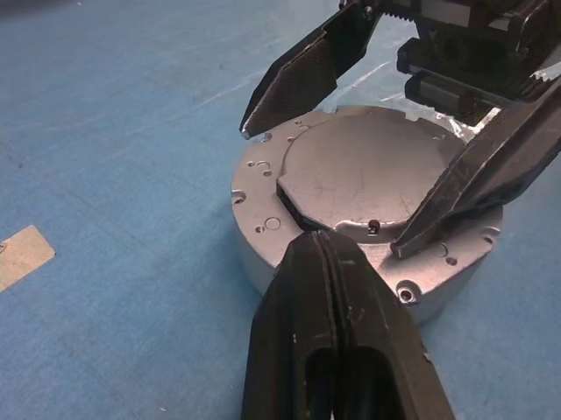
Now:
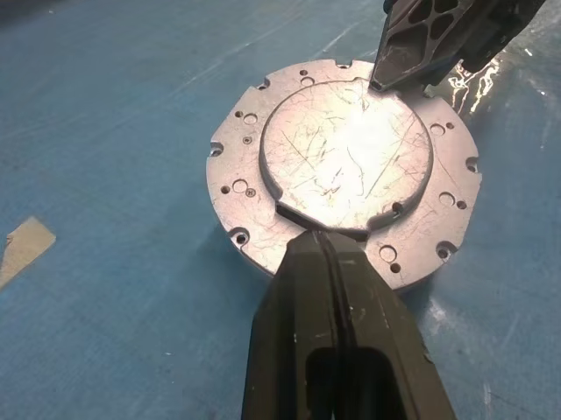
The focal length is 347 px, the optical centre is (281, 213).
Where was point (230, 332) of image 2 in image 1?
[234, 391]
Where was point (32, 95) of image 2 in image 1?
[48, 89]
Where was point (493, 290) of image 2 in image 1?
[521, 379]
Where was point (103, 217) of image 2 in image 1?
[108, 236]
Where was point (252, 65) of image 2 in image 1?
hidden
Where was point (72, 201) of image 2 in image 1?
[76, 213]
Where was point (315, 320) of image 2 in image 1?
on the gripper
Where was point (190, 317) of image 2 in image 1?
[192, 367]
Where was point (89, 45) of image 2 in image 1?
[114, 43]
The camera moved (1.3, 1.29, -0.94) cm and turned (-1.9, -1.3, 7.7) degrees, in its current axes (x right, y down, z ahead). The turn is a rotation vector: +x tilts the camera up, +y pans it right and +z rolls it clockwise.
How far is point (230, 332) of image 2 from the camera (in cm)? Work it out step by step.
In image 1: (234, 391)
Lens distortion: small
With the camera's turn undone = (234, 391) rotated by (1.9, 1.3, -7.7) degrees = (266, 380)
Shift in y = 380 − 332 = 48 px
Pixels from centre = 380 − 213 = 167 px
Depth = (focal length × move down − pixels from centre × move ahead) ÷ shift = (347 × 1.29 − 167 × (-0.94)) ÷ 48 = (447.63 − (-156.98)) ÷ 48 = 604.61 ÷ 48 = 12.6 cm
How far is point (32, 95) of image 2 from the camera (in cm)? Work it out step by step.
In image 1: (48, 89)
Lens distortion: small
With the camera's turn undone = (48, 89) rotated by (1.9, 1.3, -7.7) degrees = (42, 110)
Shift in y = 110 − 95 = 15 px
Pixels from centre = 110 − 213 = -103 px
Depth = (focal length × move down − pixels from centre × move ahead) ÷ shift = (347 × 1.29 − (-103) × (-0.94)) ÷ 15 = (447.63 − 96.82) ÷ 15 = 350.81 ÷ 15 = 23.4 cm
